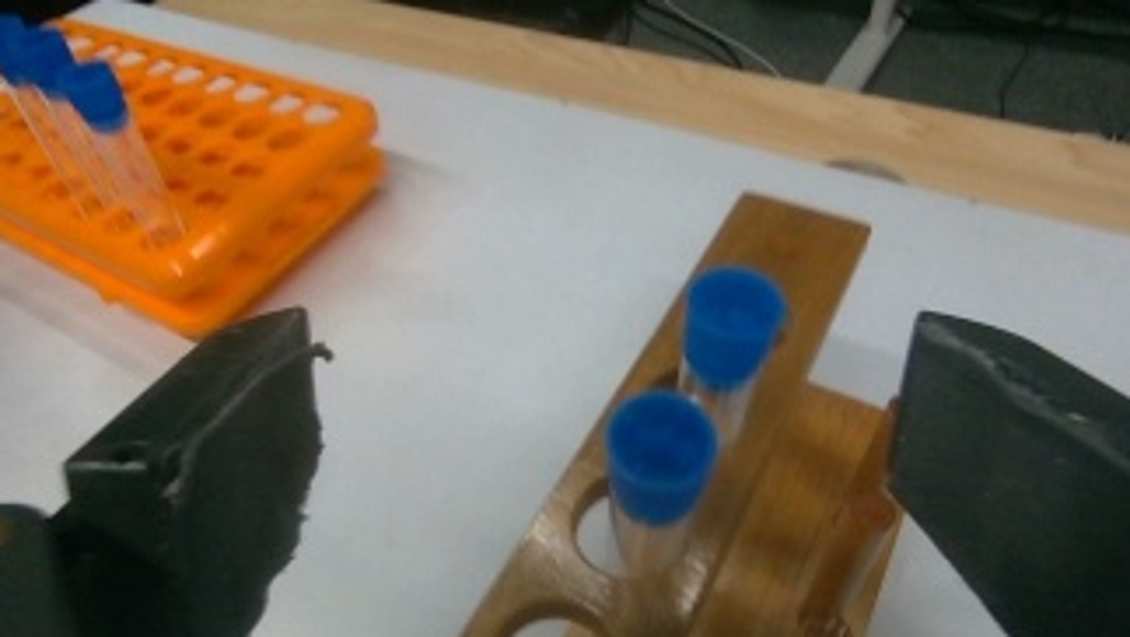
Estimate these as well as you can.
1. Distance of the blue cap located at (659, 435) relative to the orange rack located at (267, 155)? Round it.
That's roughly 25 centimeters.
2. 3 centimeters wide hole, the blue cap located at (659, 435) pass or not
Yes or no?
Yes.
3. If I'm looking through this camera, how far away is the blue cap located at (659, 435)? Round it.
11 centimeters.
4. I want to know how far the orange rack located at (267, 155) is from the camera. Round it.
Around 31 centimeters.
